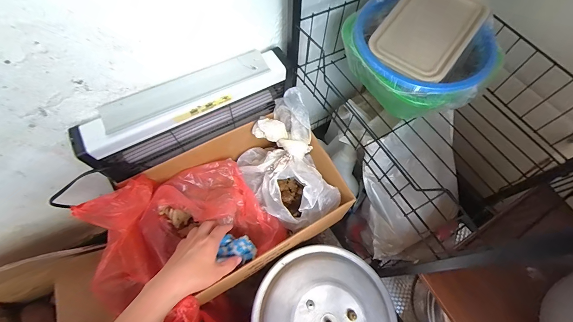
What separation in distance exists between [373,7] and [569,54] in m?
0.324

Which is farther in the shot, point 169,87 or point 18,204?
point 18,204

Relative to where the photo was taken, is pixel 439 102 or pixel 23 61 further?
pixel 439 102

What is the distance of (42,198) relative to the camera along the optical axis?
48.3cm

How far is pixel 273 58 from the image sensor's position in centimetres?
45.9

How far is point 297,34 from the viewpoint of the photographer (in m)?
0.431

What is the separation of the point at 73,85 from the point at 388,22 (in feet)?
1.505

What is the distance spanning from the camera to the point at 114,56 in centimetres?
36.6

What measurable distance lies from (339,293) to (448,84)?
0.365m

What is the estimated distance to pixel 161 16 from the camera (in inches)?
15.67

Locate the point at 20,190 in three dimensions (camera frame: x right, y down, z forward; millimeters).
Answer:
(-433, 48, 447)

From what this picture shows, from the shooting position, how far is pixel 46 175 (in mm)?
453

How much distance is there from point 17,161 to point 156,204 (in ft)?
0.665

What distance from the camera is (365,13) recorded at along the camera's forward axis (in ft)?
1.443

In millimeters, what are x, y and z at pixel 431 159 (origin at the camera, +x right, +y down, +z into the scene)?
(271, -3, 514)

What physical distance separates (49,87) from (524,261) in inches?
29.23

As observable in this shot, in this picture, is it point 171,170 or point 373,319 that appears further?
point 171,170

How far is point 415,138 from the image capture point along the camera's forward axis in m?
0.498

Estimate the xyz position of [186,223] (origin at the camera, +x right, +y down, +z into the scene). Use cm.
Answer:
(-18.7, 11.8, 51.6)

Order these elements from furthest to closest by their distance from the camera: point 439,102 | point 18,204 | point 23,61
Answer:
point 18,204, point 439,102, point 23,61

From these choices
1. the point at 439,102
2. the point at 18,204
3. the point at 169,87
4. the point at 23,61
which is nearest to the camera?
the point at 23,61

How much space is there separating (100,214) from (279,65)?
357mm

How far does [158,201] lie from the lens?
49.0 cm
